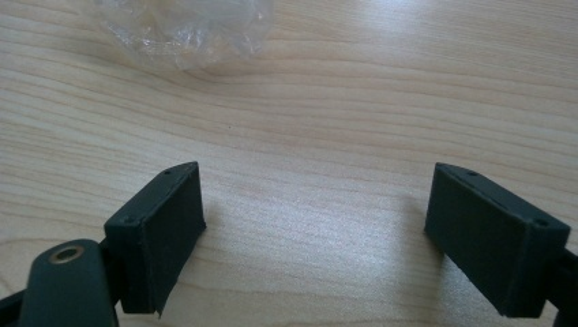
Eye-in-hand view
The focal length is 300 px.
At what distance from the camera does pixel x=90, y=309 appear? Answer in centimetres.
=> 4.6 centimeters
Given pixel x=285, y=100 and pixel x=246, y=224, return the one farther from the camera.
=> pixel x=285, y=100
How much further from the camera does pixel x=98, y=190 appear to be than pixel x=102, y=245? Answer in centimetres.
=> 4.6 centimeters
